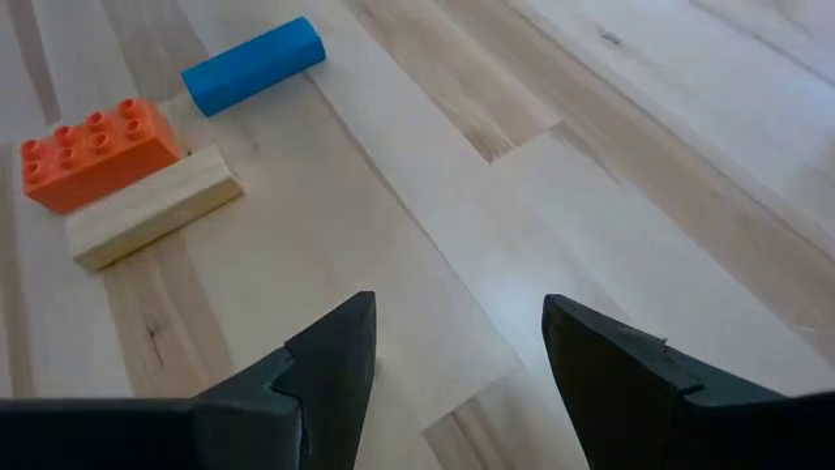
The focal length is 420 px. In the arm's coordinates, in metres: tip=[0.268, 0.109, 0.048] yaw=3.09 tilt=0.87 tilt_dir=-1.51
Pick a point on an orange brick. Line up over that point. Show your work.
Orange brick: at (99, 154)
Going straight down, the gripper lands at: (473, 359)
Offset right in the image ≈ -0.170 m
Offset up in the image ≈ 0.094 m
Image right, in the arm's axes = (cos(yaw), sin(yaw)) = (cos(3.09), sin(3.09)) = (-0.999, 0.052)
Image up, in the arm's axes = (-sin(yaw), cos(yaw)) = (-0.052, -0.999)
Move = offset right × image right + offset up × image up = -0.170 × (-0.999, 0.052) + 0.094 × (-0.052, -0.999) = (0.165, -0.103) m
New position = tip + move = (0.268, 0.109) + (0.165, -0.103) = (0.433, 0.006) m
Length of the move = √(0.165² + (-0.103)²) = 0.195 m
Already lined up (within 0.02 m)? 0.195 ≥ 0.02, so no
